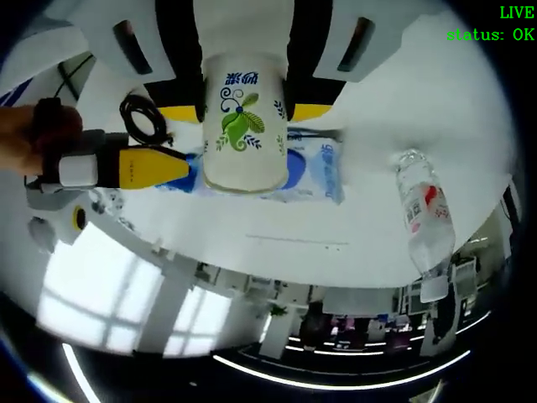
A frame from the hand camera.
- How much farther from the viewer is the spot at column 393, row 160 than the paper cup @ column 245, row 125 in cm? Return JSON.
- {"value_cm": 9.2}
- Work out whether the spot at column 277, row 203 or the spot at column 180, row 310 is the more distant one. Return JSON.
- {"value": "spot at column 180, row 310"}
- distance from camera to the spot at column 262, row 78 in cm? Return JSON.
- {"value_cm": 8.0}
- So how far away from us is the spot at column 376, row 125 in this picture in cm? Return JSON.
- {"value_cm": 15.5}
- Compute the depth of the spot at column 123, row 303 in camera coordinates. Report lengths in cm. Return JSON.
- {"value_cm": 165.4}
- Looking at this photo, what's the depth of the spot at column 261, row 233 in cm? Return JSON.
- {"value_cm": 47.3}
